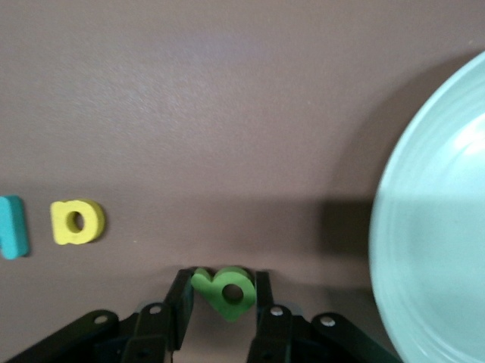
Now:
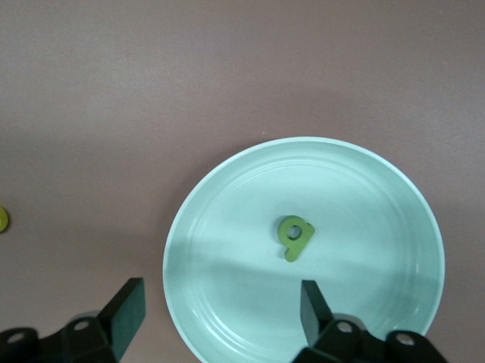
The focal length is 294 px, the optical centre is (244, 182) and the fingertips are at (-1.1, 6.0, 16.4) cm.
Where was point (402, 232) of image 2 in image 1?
out of view
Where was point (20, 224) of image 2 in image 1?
[122, 225]
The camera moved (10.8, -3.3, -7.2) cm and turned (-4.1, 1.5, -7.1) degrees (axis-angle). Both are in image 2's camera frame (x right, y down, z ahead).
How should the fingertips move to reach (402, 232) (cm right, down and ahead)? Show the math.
Match in image 1: out of view, so can't triangulate
Estimated depth ≈ 21.2 cm
Right of the camera = (x - centre x) * depth / focal length = (402 - 244) * 21.2 / 294 = 11.4 cm
Down from the camera = (y - centre y) * depth / focal length = (232 - 182) * 21.2 / 294 = 3.6 cm
Offset = (right, down, depth) - fingertips = (11.4, 3.6, 21.2) - (-1.1, 6.0, 16.4) = (12.5, -2.4, 4.8) cm
If I closed now, would that point be between the fingertips? no
